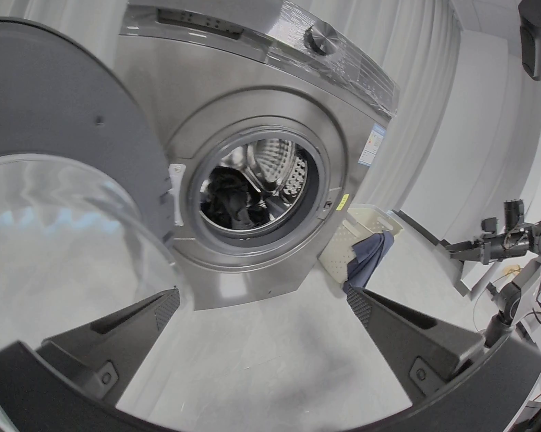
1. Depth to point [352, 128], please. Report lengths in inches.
~13.8 inches
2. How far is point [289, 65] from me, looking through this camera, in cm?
~22.4 centimetres
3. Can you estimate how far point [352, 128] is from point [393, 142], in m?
~1.378 metres
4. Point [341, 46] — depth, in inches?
~8.9 inches
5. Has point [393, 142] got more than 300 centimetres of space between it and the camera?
no
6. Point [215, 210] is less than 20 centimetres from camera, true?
no
